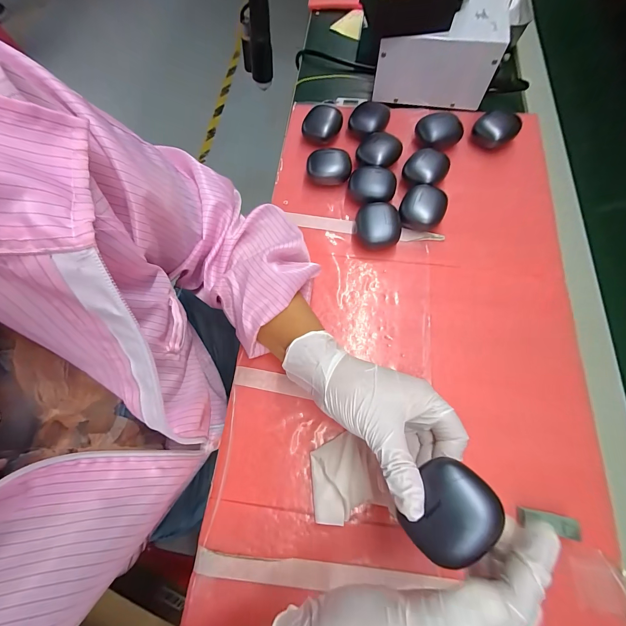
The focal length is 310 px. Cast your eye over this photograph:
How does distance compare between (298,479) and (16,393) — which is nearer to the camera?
(16,393)

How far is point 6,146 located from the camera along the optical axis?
12.5 cm

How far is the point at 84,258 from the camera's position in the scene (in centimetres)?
13.0

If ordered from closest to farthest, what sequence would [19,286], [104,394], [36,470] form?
[19,286] < [36,470] < [104,394]

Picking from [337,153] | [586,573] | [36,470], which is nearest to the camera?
[36,470]

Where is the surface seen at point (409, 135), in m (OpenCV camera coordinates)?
(0.135, -0.250, 0.446)

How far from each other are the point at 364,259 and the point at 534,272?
192mm

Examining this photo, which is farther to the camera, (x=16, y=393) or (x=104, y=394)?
(x=104, y=394)

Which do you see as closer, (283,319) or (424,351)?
(283,319)

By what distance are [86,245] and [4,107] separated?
0.214 ft

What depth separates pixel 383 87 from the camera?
1.513 feet

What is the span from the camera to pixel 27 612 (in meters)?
0.145

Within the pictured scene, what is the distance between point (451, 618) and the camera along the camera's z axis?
130 millimetres

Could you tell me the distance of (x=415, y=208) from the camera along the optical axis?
36.4 centimetres

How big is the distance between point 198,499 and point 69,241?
383 millimetres

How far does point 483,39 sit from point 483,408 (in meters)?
0.433

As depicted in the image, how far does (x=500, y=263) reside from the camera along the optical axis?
36.8 cm

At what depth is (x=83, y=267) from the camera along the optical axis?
0.429 ft

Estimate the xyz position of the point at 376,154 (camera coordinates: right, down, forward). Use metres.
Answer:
(0.081, -0.204, 0.406)

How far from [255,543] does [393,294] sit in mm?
275

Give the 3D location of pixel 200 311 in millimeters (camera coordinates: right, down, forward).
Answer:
(-164, -1, 437)

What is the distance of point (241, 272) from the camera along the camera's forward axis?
270 mm

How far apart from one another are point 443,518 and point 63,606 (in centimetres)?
21.5
